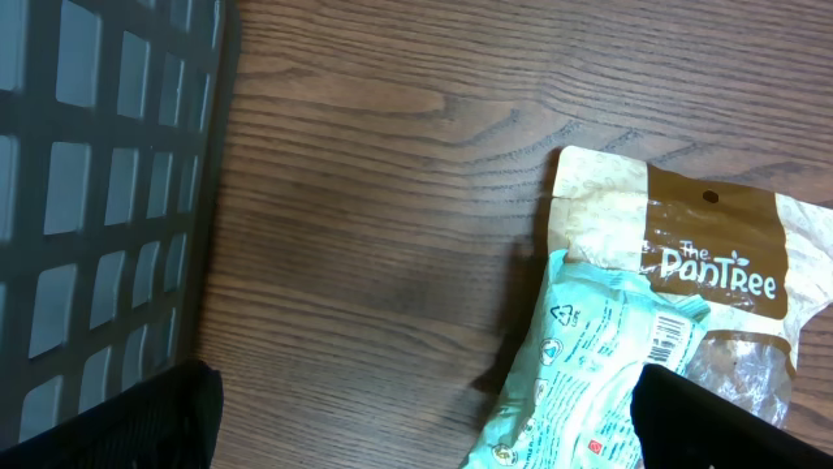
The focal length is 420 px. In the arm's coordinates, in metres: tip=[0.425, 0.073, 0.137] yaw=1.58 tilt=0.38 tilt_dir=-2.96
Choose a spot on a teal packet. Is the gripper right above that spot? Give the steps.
Teal packet: pixel (605, 330)
Going straight down, the gripper lands at: (433, 274)
Error right in the picture ≈ 0.076 m
Error up in the picture ≈ -0.014 m
Picture right, in the arm's axes = (cos(yaw), sin(yaw)) = (cos(1.58), sin(1.58)) = (-0.009, 1.000)
Picture up, in the arm's axes = (-sin(yaw), cos(yaw)) = (-1.000, -0.009)
Move = error right × picture right + error up × picture up = 0.076 × (-0.009, 1.000) + (-0.014) × (-1.000, -0.009) = (0.013, 0.076) m
Goal = tip + move = (0.425, 0.073) + (0.013, 0.076) = (0.438, 0.149) m
Length of the move = √(0.013² + 0.076²) = 0.077 m
Lined up (within 0.02 m)? 0.077 ≥ 0.02, so no
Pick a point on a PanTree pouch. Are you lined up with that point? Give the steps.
PanTree pouch: pixel (724, 241)
Going straight down, the gripper lands at: (433, 274)
Error right in the picture ≈ 0.137 m
Error up in the picture ≈ 0.023 m
Picture right, in the arm's axes = (cos(yaw), sin(yaw)) = (cos(1.58), sin(1.58)) = (-0.009, 1.000)
Picture up, in the arm's axes = (-sin(yaw), cos(yaw)) = (-1.000, -0.009)
Move = error right × picture right + error up × picture up = 0.137 × (-0.009, 1.000) + 0.023 × (-1.000, -0.009) = (-0.024, 0.137) m
Goal = tip + move = (0.425, 0.073) + (-0.024, 0.137) = (0.401, 0.210) m
Length of the move = √((-0.024)² + 0.137²) = 0.139 m
Lined up (within 0.02 m)? 0.139 ≥ 0.02, so no
